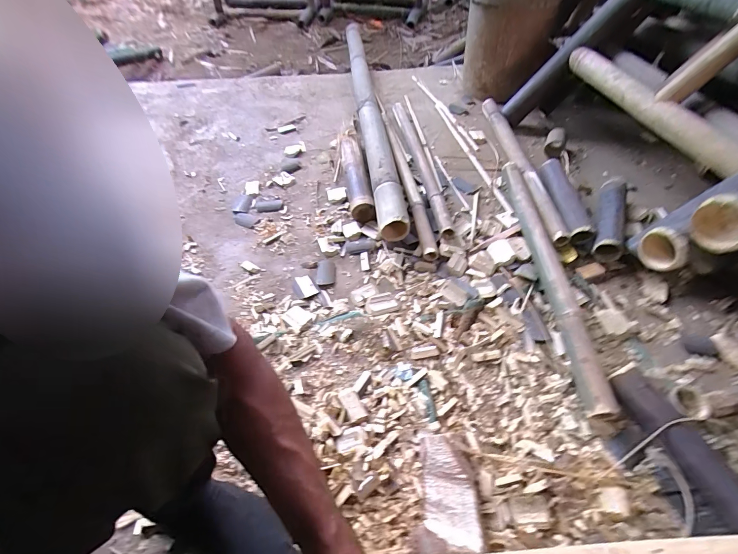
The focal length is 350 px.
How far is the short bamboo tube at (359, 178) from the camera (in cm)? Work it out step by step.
Edge pixels: (346, 133), (364, 223)
True span ≈ 25.3 cm
Span in the image = √((364 - 346)² + (223 - 133)²) = 92 px
Distance = focal length × true span / span in the image = 350 × 25.3 / 92 = 96.2 cm
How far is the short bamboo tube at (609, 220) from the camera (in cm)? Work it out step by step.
Edge pixels: (613, 178), (606, 261)
True span ≈ 19.8 cm
Span in the image = √((613 - 606)² + (261 - 178)²) = 83 px
Distance = focal length × true span / span in the image = 350 × 19.8 / 83 = 83.5 cm
